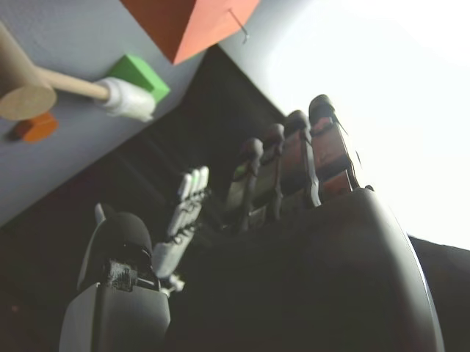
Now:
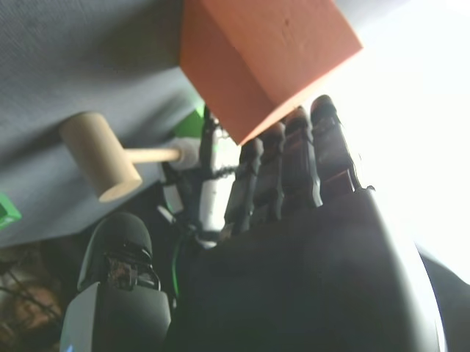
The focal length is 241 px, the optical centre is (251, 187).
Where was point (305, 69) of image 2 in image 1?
out of view
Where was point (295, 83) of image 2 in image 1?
out of view
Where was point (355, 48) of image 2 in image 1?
out of view
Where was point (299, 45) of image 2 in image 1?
out of view
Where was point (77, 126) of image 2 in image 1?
out of view
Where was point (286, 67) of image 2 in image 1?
out of view
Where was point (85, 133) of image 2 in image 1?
out of view
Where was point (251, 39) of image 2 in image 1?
out of view
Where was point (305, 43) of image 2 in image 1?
out of view
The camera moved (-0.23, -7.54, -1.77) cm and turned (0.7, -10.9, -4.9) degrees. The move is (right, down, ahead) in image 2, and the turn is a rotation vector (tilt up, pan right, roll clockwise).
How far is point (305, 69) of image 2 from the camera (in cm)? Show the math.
Same point in image 1: out of view, so can't triangulate
Depth by eye ≈ 17.4 cm
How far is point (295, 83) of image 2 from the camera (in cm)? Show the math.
Same point in image 1: out of view, so can't triangulate
Depth by eye ≈ 17.1 cm
